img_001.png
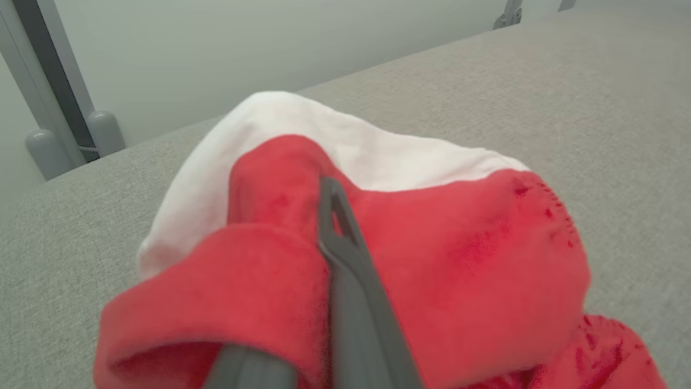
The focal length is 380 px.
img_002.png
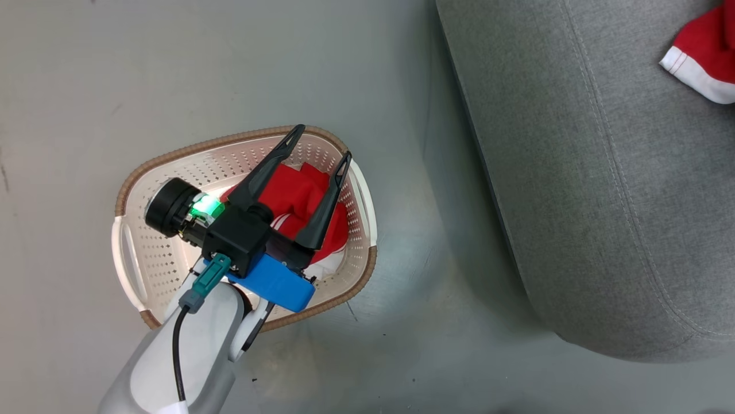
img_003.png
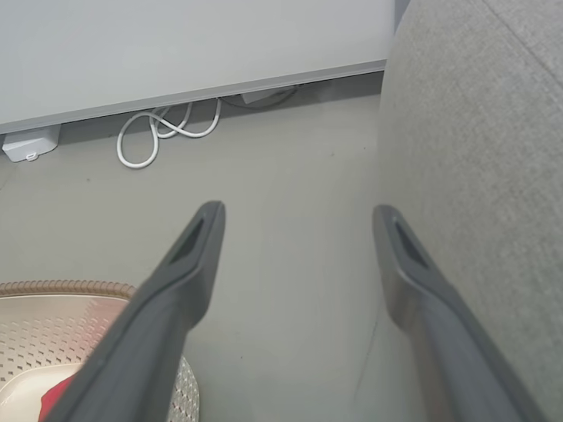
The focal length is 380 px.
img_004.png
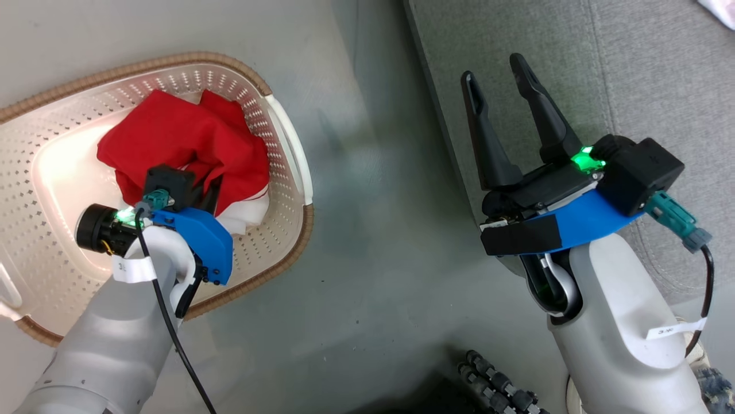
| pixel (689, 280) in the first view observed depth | 8.2 in |
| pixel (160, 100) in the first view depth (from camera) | 22.0 in |
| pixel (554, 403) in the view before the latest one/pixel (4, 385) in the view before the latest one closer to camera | pixel (554, 403) in the view before the latest one |
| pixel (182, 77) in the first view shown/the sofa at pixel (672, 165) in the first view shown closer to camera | the sofa at pixel (672, 165) in the first view shown |
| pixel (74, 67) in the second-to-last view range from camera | 23.6 in |
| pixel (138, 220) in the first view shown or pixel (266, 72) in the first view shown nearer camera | pixel (138, 220) in the first view shown |
